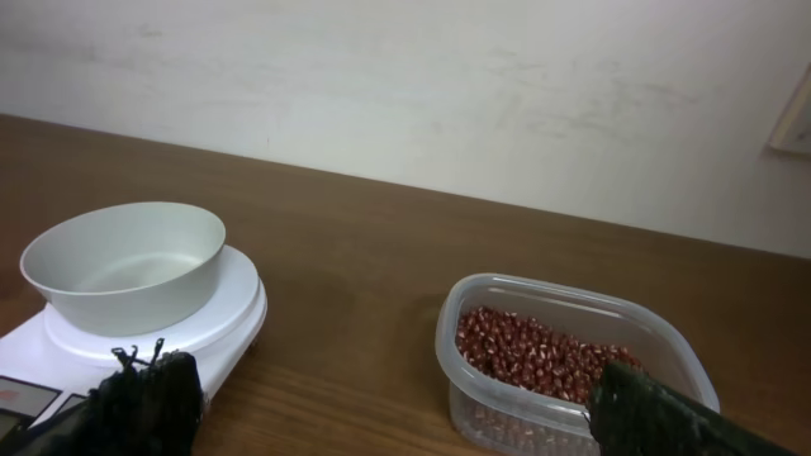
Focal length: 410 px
[request] With the white scale at <55, 356> held still, would the gripper need to move right to line up with it? True or false?
[reply] False
[request] Would the gripper's fingertips need to travel more than 40 cm in a straight line to reach the white bowl at <119, 265>? True or false?
[reply] False
[request] in the photo, does the white scale at <55, 356> have to go down or up to get to the white bowl at <119, 265>?
[reply] up
